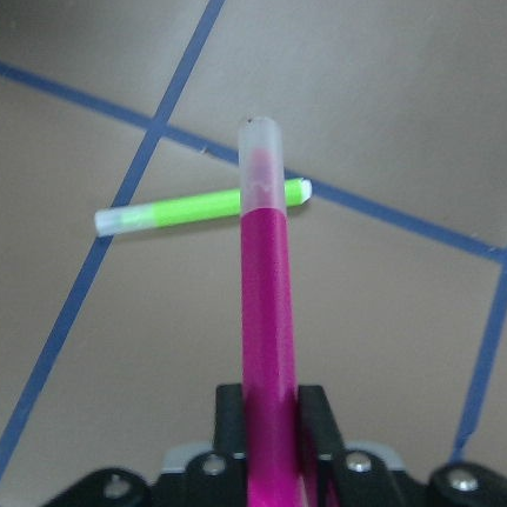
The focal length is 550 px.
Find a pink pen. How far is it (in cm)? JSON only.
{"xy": [269, 388], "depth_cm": 14.5}
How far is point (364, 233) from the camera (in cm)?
36.6
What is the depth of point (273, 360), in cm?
14.9
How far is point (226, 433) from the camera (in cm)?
13.1
